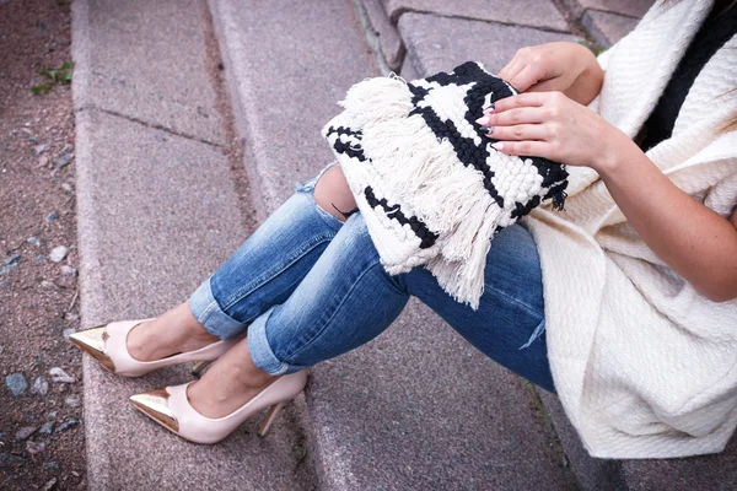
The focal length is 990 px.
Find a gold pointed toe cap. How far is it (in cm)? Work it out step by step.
Position in the image: (156, 408)
Opposite edges: (135, 394), (178, 426)
Apparent size = √((178 - 135)² + (426 - 394)²) = 54 px
Physical size ≈ 7.6 cm
Depth = focal length · physical size / apparent size = 990 · 7.6 / 54 = 139.3 cm
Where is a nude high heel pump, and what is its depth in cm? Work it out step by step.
Position in the image: (219, 427)
Opposite edges: (135, 408), (304, 388)
Apparent size = √((304 - 135)² + (408 - 388)²) = 170 px
Physical size ≈ 24.0 cm
Depth = focal length · physical size / apparent size = 990 · 24.0 / 170 = 139.8 cm
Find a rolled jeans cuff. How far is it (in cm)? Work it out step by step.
Position in the image: (264, 347)
Opposite edges: (254, 320), (275, 375)
Apparent size = √((275 - 254)² + (375 - 320)²) = 59 px
Physical size ≈ 7.8 cm
Depth = focal length · physical size / apparent size = 990 · 7.8 / 59 = 130.9 cm
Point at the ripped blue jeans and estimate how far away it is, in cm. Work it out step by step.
Position in the image: (356, 298)
Opposite edges: (204, 281), (543, 311)
Apparent size = √((543 - 204)² + (311 - 281)²) = 340 px
Physical size ≈ 43.9 cm
Depth = focal length · physical size / apparent size = 990 · 43.9 / 340 = 127.8 cm
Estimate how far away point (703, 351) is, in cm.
119.0
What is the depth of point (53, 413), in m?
1.46
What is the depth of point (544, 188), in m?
1.16
